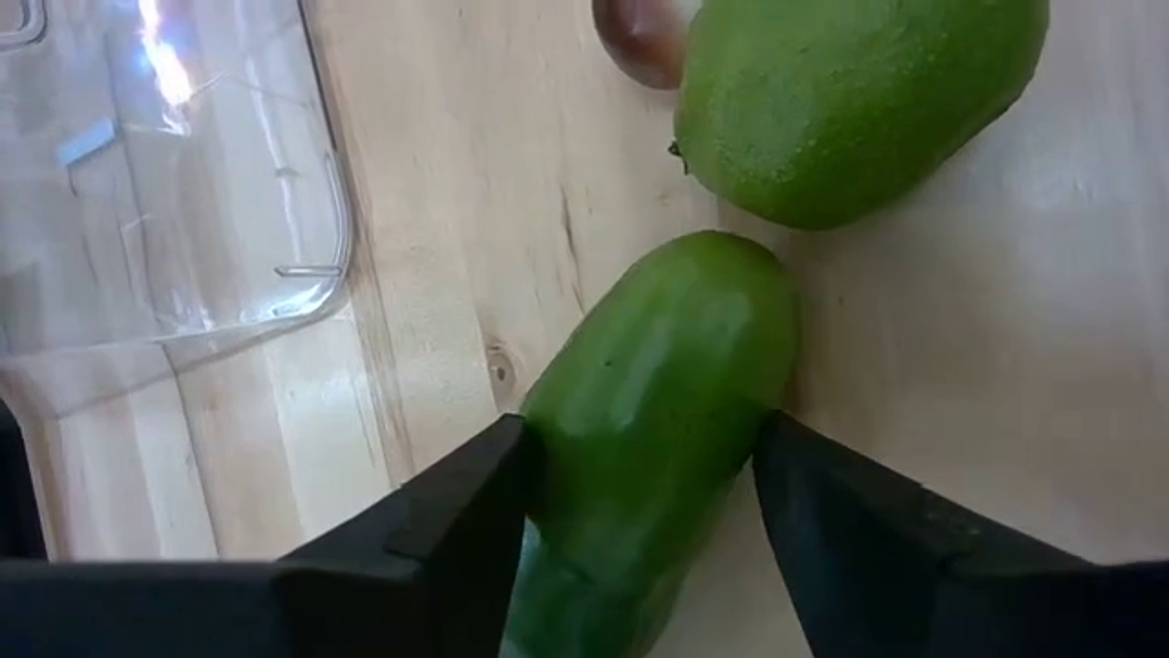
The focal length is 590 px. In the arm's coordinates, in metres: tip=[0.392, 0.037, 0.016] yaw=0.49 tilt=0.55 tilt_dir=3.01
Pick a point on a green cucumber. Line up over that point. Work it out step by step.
Green cucumber: at (660, 403)
Where the gripper would land: (644, 437)
Gap right in the picture ≈ 0.007 m
Gap up in the picture ≈ 0.009 m
Picture right, in the arm's axes = (cos(yaw), sin(yaw)) = (cos(0.49), sin(0.49)) = (0.882, 0.471)
Picture up, in the arm's axes = (-sin(yaw), cos(yaw)) = (-0.471, 0.882)
Move = gap right × picture right + gap up × picture up = 0.007 × (0.882, 0.471) + 0.009 × (-0.471, 0.882) = (0.002, 0.011) m
Goal = tip + move = (0.392, 0.037) + (0.002, 0.011) = (0.394, 0.048) m
Length of the move = √(0.002² + 0.011²) = 0.011 m
Already lined up (within 0.02 m)? 0.011 < 0.02, so yes
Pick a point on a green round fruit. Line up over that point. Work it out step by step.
Green round fruit: at (850, 92)
Where the gripper would land: (644, 437)
Gap right in the picture ≈ 0.035 m
Gap up in the picture ≈ 0.051 m
Picture right, in the arm's axes = (cos(yaw), sin(yaw)) = (cos(0.49), sin(0.49)) = (0.882, 0.471)
Picture up, in the arm's axes = (-sin(yaw), cos(yaw)) = (-0.471, 0.882)
Move = gap right × picture right + gap up × picture up = 0.035 × (0.882, 0.471) + 0.051 × (-0.471, 0.882) = (0.007, 0.061) m
Goal = tip + move = (0.392, 0.037) + (0.007, 0.061) = (0.399, 0.098) m
Length of the move = √(0.007² + 0.061²) = 0.061 m
Already lined up (within 0.02 m)? 0.061 ≥ 0.02, so no
